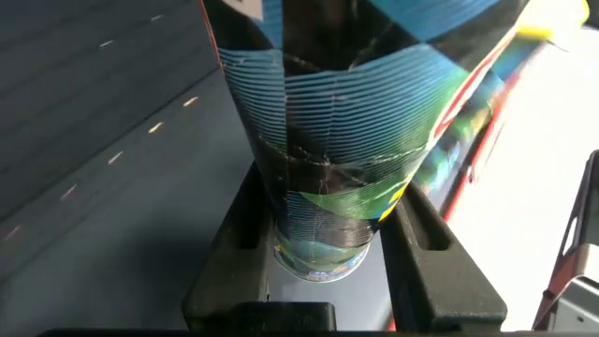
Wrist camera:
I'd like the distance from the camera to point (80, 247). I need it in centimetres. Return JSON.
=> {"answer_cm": 28.6}
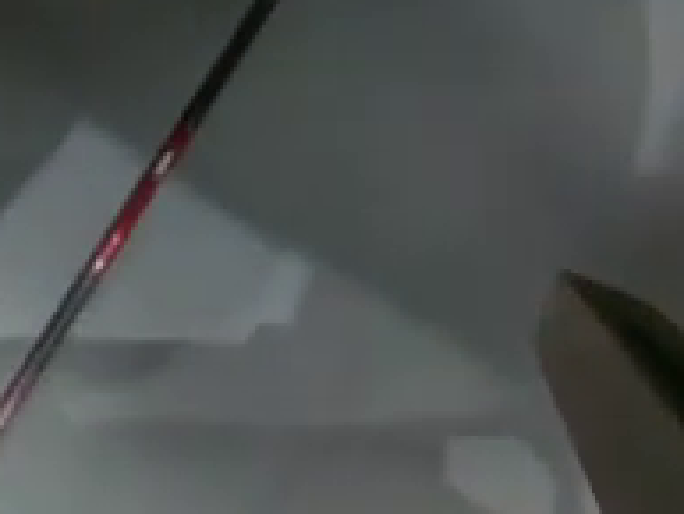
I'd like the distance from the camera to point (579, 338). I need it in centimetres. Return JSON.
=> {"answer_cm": 12.4}
